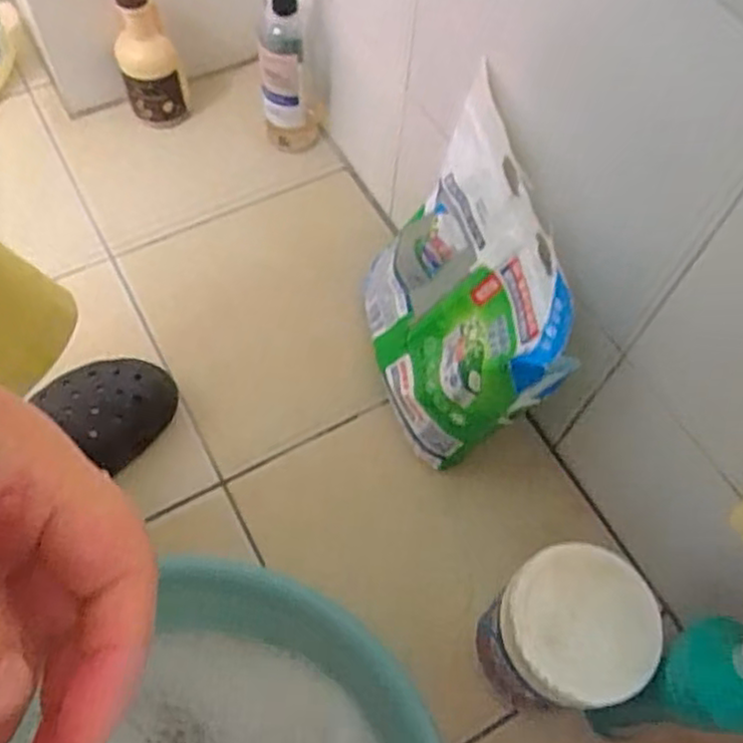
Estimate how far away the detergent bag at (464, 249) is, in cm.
61.5
